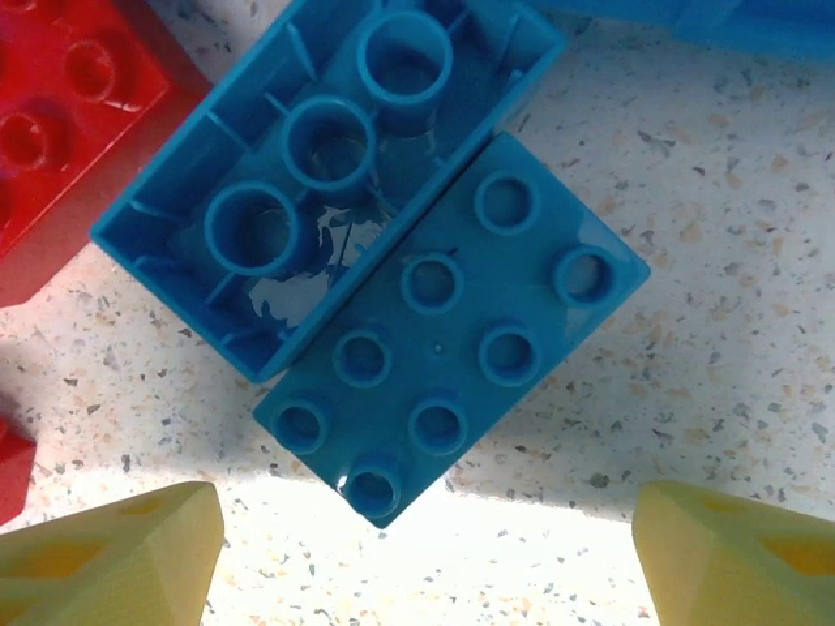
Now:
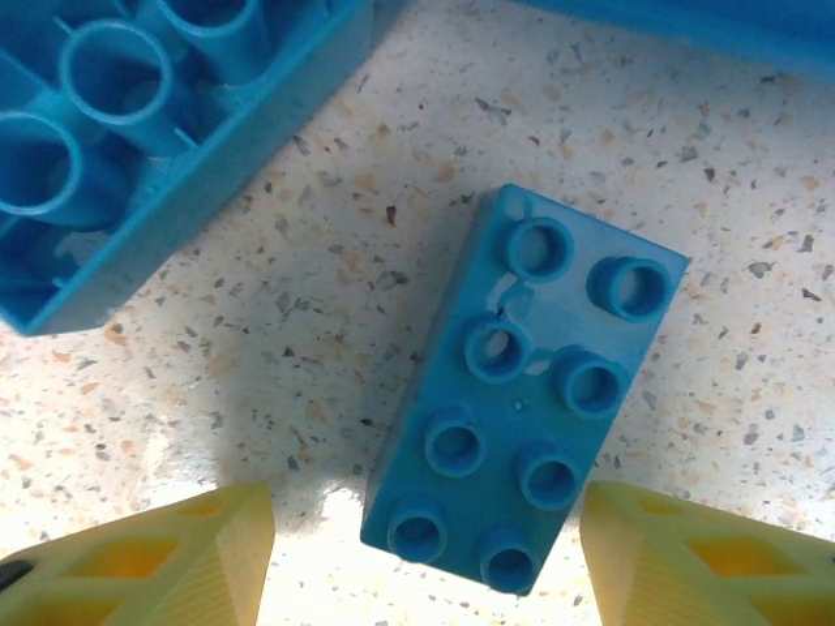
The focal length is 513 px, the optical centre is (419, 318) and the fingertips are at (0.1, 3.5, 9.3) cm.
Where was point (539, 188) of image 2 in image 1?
[703, 218]
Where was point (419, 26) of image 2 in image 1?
[581, 64]
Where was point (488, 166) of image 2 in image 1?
[650, 198]
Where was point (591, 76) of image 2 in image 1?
[763, 101]
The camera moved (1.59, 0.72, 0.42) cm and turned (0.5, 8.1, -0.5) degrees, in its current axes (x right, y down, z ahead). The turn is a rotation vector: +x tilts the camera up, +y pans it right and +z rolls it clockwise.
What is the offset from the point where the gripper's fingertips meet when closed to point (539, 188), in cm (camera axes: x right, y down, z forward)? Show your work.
In image 1: (703, 218)
Lens distortion: small
With the camera's turn undone = (703, 218) rotated by (-0.5, -8.1, 0.5) degrees = (615, 231)
Shift in x = 615 - 539 = 76 px
Pixels from centre = 615 - 419 = 196 px
Depth = (focal length * move right - pixels from centre * move ahead) / shift = (513 * 1.59 - 196 * 0.42) / 76 = (815.67 - 82.32) / 76 = 733.35 / 76 = 9.6 cm
Right of the camera = (x - centre x) * depth / focal length = (539 - 419) * 9.6 / 513 = 2.2 cm
Down from the camera = (y - centre y) * depth / focal length = (188 - 318) * 9.6 / 513 = -2.4 cm
Offset = (right, down, depth) - fingertips = (2.2, -2.4, 9.6) - (0.1, 3.5, 9.3) = (2.1, -5.9, 0.3) cm
Would closing now pinch that exact spot? no
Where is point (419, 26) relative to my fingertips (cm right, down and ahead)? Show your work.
In image 1: (581, 64)
Lens distortion: small
With the camera's turn undone = (581, 64) rotated by (-0.5, -8.1, 0.5) degrees = (506, 79)
Shift in x = 506 - 419 = 87 px
Pixels from centre = 506 - 419 = 87 px
Depth = (focal length * move right - pixels from centre * move ahead) / shift = (513 * 1.59 - 87 * 0.42) / 87 = (815.67 - 36.54) / 87 = 779.13 / 87 = 9.0 cm
Right of the camera = (x - centre x) * depth / focal length = (419 - 419) * 9.0 / 513 = 0.0 cm
Down from the camera = (y - centre y) * depth / focal length = (26 - 318) * 9.0 / 513 = -5.1 cm
Offset = (right, down, depth) - fingertips = (0.0, -5.1, 9.0) - (0.1, 3.5, 9.3) = (-0.1, -8.6, -0.3) cm
Would closing now pinch that exact spot? no
